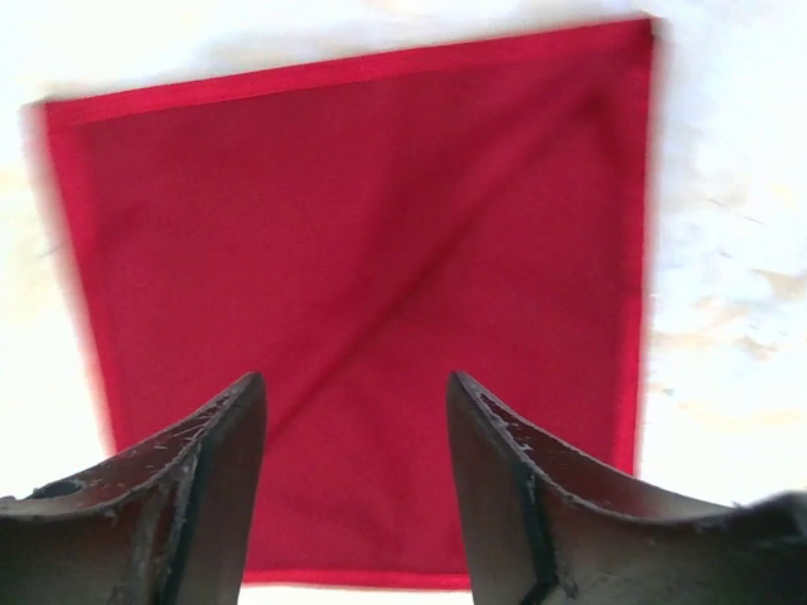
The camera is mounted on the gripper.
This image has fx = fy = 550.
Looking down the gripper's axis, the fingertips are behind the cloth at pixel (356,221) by 8.9 centimetres.
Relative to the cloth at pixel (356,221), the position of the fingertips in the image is lower.
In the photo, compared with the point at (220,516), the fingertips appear higher.
